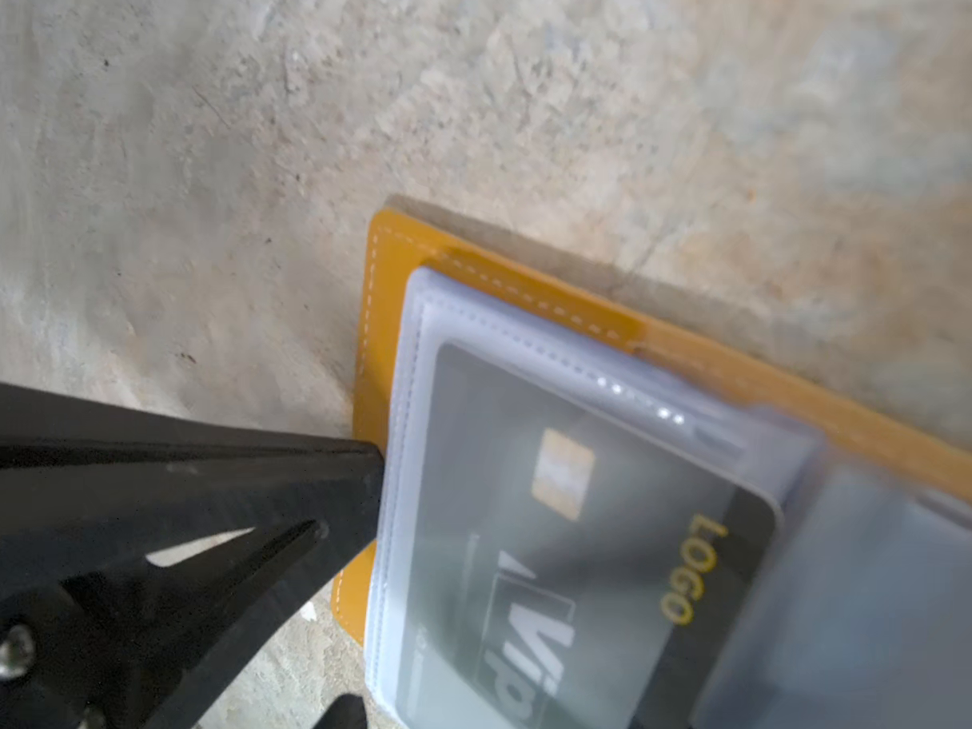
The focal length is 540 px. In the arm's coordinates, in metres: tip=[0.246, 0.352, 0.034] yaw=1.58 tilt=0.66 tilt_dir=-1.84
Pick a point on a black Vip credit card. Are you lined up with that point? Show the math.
Black Vip credit card: pixel (590, 549)
Spot straight below the gripper: (519, 692)
Gap right in the picture ≈ 0.012 m
Gap up in the picture ≈ 0.032 m
Picture right, in the arm's axes = (cos(yaw), sin(yaw)) = (cos(1.58), sin(1.58)) = (-0.009, 1.000)
Picture up, in the arm's axes = (-sin(yaw), cos(yaw)) = (-1.000, -0.009)
Move = gap right × picture right + gap up × picture up = 0.012 × (-0.009, 1.000) + 0.032 × (-1.000, -0.009) = (-0.032, 0.012) m
Target = tip + move = (0.246, 0.352) + (-0.032, 0.012) = (0.214, 0.364) m
Distance to move = √((-0.032)² + 0.012²) = 0.034 m
Lined up (within 0.02 m)? 0.034 ≥ 0.02, so no
